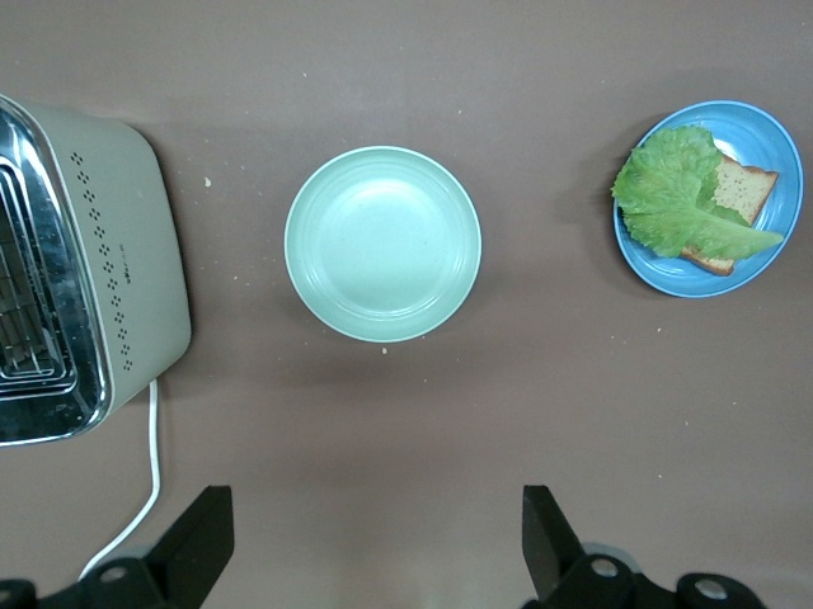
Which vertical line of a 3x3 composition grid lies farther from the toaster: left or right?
right
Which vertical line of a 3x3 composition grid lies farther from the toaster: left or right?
right
